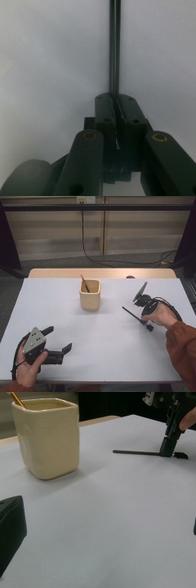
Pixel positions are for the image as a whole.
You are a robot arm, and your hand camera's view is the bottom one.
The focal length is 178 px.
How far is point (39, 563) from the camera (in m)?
0.178
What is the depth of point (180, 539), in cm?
20.7
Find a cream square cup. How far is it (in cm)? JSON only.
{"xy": [47, 437], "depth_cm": 24.8}
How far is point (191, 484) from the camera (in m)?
0.300
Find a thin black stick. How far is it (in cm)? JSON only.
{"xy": [135, 453], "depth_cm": 39.1}
